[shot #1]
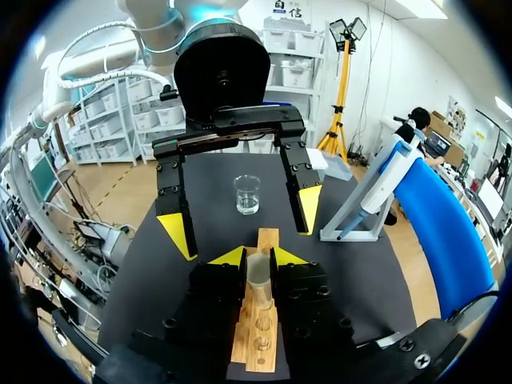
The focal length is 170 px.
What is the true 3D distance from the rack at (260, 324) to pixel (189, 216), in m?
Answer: Approx. 0.170 meters
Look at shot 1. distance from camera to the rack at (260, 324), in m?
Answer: Approx. 0.164 meters
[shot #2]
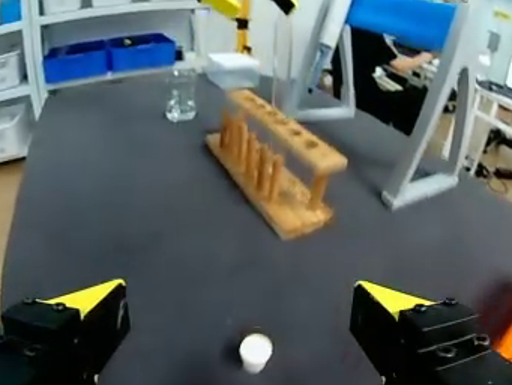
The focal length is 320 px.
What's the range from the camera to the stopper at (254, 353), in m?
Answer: Approx. 0.197 meters
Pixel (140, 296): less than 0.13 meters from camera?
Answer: Nope
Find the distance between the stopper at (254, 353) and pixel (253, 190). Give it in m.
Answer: Approx. 0.213 meters
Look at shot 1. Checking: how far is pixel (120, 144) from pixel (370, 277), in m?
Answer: Approx. 3.267 meters
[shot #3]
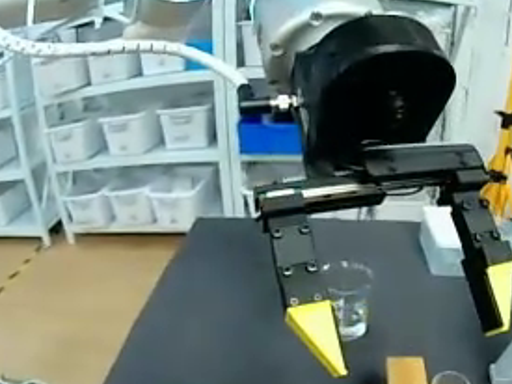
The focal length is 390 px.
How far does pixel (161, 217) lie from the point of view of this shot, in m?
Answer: Approx. 2.187 meters
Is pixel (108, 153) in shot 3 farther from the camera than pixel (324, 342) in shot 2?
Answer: Yep
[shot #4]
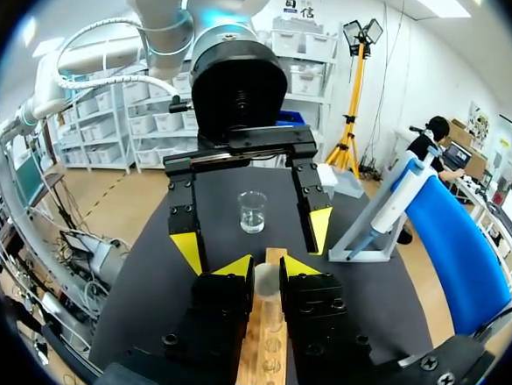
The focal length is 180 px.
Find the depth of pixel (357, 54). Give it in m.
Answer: Approx. 1.296 meters
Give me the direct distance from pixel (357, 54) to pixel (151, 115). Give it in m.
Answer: Approx. 2.412 meters
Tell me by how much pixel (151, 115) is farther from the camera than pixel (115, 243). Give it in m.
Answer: Approx. 0.615 meters
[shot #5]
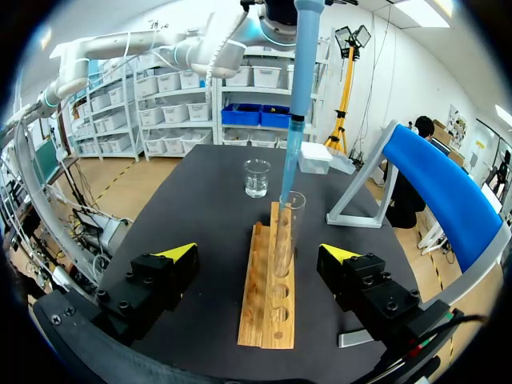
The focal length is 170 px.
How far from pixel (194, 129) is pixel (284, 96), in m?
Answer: Approx. 1.334 meters
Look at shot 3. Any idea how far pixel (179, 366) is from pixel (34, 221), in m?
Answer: Approx. 2.608 meters
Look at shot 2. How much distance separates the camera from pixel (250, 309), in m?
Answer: Approx. 0.258 meters
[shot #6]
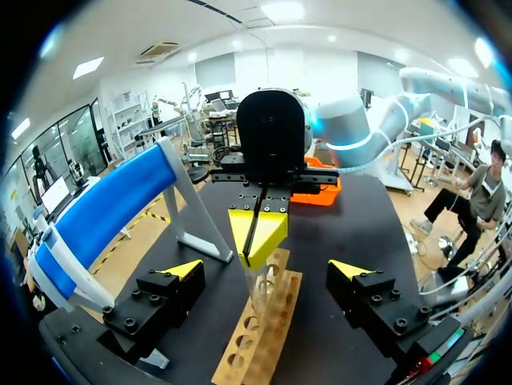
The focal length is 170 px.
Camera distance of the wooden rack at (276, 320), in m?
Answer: Approx. 0.237 meters
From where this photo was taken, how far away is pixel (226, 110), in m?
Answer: Approx. 2.188 meters
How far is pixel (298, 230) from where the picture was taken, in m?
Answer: Approx. 0.420 meters
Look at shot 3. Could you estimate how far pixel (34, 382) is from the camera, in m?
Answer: Approx. 1.326 meters
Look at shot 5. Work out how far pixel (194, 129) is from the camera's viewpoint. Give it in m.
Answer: Approx. 2.127 meters
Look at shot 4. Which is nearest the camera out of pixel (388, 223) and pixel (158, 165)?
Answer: Pixel (388, 223)
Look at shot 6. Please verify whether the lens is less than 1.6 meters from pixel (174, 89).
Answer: Nope
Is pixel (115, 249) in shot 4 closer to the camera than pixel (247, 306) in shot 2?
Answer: Nope
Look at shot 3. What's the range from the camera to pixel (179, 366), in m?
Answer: Approx. 0.449 meters
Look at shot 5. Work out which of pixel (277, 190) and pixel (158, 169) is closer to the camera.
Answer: Pixel (277, 190)
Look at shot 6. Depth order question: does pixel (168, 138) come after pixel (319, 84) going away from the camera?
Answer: Nope
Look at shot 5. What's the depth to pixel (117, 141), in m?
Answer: Approx. 1.961 meters
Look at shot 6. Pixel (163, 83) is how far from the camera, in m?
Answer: Approx. 3.575 meters
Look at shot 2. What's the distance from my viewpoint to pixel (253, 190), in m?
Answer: Approx. 0.378 meters
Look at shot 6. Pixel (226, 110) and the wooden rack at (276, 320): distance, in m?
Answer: Approx. 2.535 meters
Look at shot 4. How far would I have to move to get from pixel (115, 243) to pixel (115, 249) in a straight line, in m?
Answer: Approx. 0.468 meters
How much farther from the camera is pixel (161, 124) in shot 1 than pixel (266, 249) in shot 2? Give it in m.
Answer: 1.450 meters
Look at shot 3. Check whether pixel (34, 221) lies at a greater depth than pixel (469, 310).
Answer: Yep
